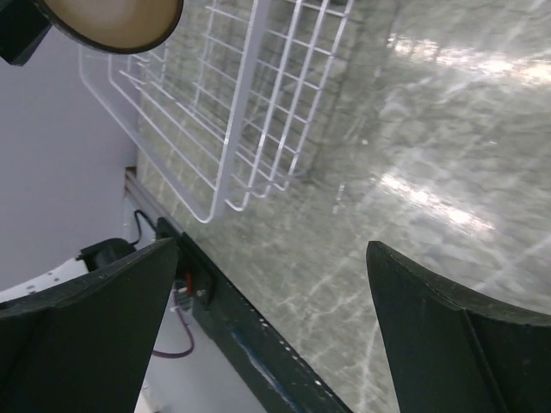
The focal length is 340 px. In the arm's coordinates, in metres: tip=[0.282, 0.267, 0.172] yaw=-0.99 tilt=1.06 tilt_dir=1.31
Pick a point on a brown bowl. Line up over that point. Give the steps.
Brown bowl: pixel (114, 26)
Going straight down, the gripper lands at: (438, 207)
Error right in the image ≈ -0.170 m
Error up in the image ≈ 0.133 m
Image right, in the arm's axes = (cos(yaw), sin(yaw)) = (cos(-0.99), sin(-0.99)) = (0.549, -0.836)
Image up, in the arm's axes = (-sin(yaw), cos(yaw)) = (0.836, 0.549)
Move = error right · image right + error up · image up = -0.170 · (0.549, -0.836) + 0.133 · (0.836, 0.549) = (0.018, 0.215) m
Target = tip + move = (0.282, 0.267) + (0.018, 0.215) = (0.300, 0.482) m
Distance to move = √(0.018² + 0.215²) = 0.216 m
Lined up before the move (within 0.02 m)? 0.216 ≥ 0.02, so no
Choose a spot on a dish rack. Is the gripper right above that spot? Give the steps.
Dish rack: pixel (217, 105)
Going straight down, the gripper lands at: (438, 207)
Error right in the image ≈ -0.297 m
Error up in the image ≈ 0.099 m
Image right, in the arm's axes = (cos(yaw), sin(yaw)) = (cos(-0.99), sin(-0.99)) = (0.549, -0.836)
Image up, in the arm's axes = (-sin(yaw), cos(yaw)) = (0.836, 0.549)
Move = error right · image right + error up · image up = -0.297 · (0.549, -0.836) + 0.099 · (0.836, 0.549) = (-0.080, 0.303) m
Target = tip + move = (0.282, 0.267) + (-0.080, 0.303) = (0.202, 0.570) m
Distance to move = √((-0.080)² + 0.303²) = 0.313 m
Lined up (within 0.02 m)? 0.313 ≥ 0.02, so no
